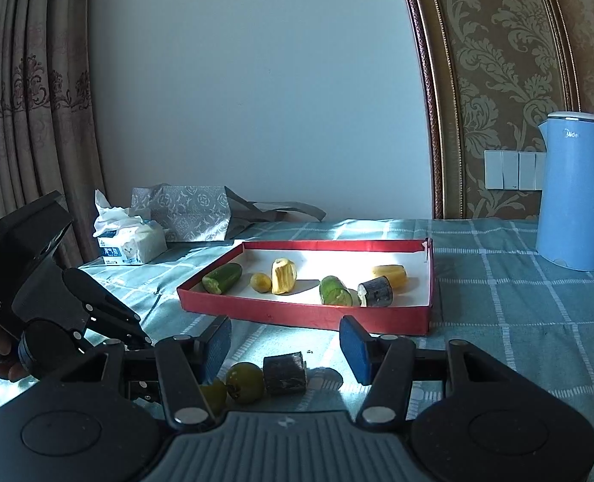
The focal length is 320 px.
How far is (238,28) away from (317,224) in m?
0.647

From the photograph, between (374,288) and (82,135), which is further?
(82,135)

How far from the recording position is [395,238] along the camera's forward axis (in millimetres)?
573

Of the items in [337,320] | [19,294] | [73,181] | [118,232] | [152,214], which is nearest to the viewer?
[19,294]

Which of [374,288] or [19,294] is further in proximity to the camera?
[374,288]

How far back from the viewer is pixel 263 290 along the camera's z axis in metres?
0.425

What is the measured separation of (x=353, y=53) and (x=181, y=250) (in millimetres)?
648

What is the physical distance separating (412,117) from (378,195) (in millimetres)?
225

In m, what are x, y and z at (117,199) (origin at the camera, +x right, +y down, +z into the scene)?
(-0.767, -0.181, 1.212)

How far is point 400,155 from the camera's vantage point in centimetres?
76.5

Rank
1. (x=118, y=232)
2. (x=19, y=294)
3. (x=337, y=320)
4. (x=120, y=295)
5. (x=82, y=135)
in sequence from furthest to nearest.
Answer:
(x=82, y=135) > (x=118, y=232) > (x=120, y=295) > (x=337, y=320) > (x=19, y=294)

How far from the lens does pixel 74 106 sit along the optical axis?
3.389 feet

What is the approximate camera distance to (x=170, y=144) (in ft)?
3.347

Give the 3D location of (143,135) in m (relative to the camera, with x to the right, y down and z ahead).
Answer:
(-0.570, -0.397, 1.054)

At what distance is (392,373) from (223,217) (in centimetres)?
62.1

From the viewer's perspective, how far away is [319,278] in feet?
1.470

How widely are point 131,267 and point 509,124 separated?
0.884 metres

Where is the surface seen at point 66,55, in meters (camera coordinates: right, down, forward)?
(-0.912, -0.751, 0.864)

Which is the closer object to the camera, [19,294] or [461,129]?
[19,294]

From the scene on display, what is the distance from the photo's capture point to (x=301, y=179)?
0.888m

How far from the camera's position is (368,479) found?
40 mm

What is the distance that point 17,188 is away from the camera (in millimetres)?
782

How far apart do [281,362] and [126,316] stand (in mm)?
149
